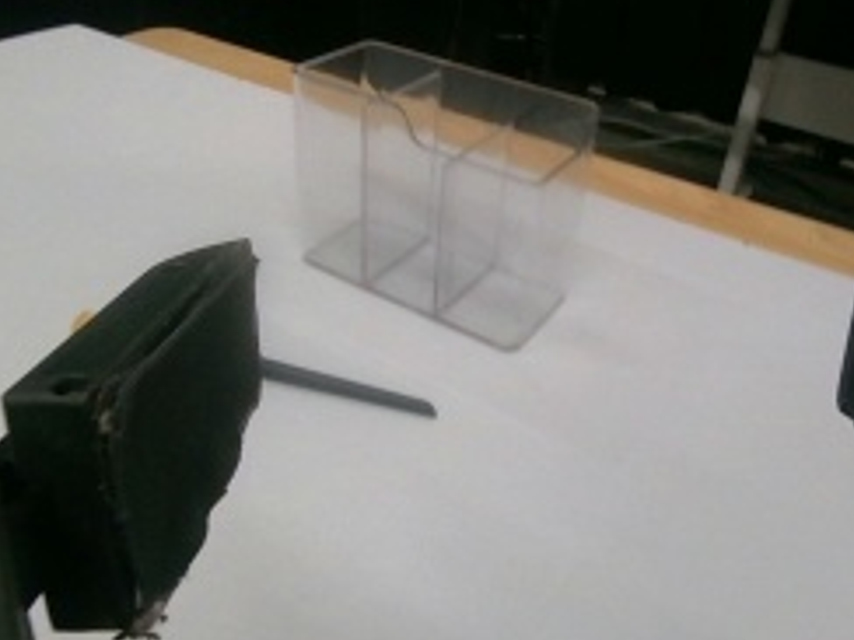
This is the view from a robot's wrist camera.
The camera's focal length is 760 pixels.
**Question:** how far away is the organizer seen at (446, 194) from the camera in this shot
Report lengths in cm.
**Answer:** 32 centimeters

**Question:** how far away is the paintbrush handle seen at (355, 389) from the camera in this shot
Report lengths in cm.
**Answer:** 31 centimeters

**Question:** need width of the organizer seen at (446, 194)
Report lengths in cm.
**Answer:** 13 centimeters

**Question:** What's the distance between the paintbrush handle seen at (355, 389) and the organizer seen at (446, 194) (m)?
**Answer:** 0.09 meters

